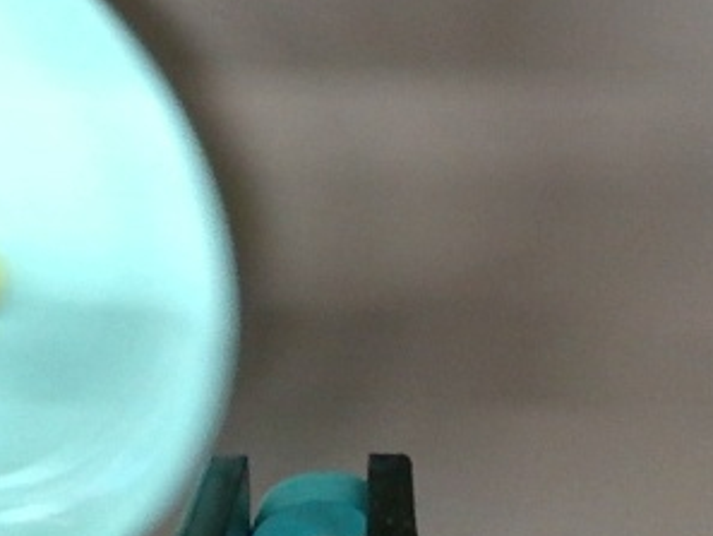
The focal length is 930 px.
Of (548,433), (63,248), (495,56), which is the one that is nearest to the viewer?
(495,56)

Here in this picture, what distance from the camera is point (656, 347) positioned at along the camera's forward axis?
0.233m

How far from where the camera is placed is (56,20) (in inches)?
7.70

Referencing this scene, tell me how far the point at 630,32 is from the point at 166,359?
0.431 feet

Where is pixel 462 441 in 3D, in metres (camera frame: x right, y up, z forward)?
(0.028, -0.044, 0.250)

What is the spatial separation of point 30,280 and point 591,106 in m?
0.141

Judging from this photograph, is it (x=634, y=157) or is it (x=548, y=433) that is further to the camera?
(x=548, y=433)

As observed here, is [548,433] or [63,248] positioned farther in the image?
[548,433]

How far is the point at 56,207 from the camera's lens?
0.222 m

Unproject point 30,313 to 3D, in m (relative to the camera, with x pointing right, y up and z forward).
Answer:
(-0.081, -0.011, 0.235)

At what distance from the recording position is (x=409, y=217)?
0.223 metres

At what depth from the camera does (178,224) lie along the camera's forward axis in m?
0.209

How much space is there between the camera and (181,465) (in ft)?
0.752

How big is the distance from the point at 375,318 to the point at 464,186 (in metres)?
0.041

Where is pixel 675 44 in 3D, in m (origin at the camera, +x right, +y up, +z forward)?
(0.071, 0.049, 0.200)

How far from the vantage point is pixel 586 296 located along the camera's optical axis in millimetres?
229

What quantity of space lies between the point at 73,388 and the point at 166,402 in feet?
0.095

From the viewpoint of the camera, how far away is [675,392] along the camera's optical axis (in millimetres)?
238

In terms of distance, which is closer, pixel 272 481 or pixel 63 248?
pixel 63 248

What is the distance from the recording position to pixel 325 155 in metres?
0.218

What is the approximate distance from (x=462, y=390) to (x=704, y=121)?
90mm

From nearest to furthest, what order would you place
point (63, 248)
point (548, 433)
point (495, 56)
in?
point (495, 56) → point (63, 248) → point (548, 433)

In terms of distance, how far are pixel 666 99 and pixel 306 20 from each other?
8.3 cm
